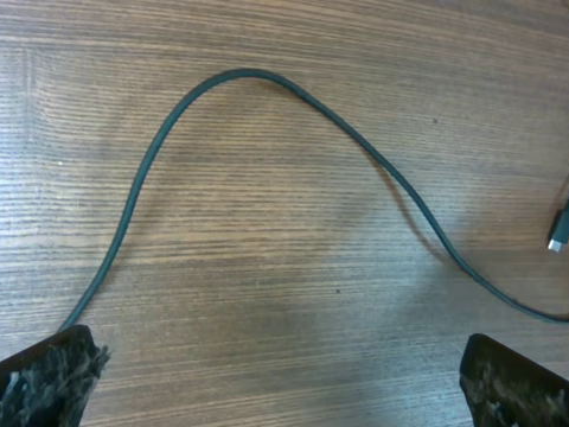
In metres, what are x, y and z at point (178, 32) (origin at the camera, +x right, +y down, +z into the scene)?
(-0.054, -0.092, 0.195)

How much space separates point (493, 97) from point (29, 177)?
0.28 meters

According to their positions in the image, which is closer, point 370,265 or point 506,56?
point 370,265

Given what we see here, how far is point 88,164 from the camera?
0.19m

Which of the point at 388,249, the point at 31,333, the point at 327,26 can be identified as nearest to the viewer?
the point at 31,333

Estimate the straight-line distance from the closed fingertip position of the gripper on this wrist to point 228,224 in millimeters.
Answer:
120

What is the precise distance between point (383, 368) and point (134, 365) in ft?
0.49

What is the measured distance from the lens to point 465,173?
251 mm

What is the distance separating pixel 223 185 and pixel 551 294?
0.25m

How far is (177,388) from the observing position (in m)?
0.20

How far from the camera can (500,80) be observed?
255mm

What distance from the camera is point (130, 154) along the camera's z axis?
19.2 centimetres

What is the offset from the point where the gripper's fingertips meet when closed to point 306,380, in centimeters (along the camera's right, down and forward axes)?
(1.4, 6.5, 13.2)

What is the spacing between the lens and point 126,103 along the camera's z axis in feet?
0.62

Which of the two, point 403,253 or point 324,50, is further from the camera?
point 403,253

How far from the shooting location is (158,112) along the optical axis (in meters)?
0.19

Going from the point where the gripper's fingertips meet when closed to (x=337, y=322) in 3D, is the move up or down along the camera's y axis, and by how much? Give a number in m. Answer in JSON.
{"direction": "down", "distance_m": 0.031}

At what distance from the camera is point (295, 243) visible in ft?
0.72

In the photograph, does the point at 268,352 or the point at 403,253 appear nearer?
the point at 268,352

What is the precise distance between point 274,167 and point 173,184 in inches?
2.15

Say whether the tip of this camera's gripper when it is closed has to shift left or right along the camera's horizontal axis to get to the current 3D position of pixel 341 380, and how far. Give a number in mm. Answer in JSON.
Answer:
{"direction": "right", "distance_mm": 36}

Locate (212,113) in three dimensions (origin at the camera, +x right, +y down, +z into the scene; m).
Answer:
(-0.038, -0.053, 0.202)

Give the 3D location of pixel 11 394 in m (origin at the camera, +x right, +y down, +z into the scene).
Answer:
(-0.048, 0.032, 0.066)

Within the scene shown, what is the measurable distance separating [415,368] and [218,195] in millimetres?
169

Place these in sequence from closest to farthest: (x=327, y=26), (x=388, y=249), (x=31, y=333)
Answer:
(x=31, y=333)
(x=327, y=26)
(x=388, y=249)

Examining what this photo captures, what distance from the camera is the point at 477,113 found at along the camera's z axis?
0.25 m

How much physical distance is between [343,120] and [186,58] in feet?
0.30
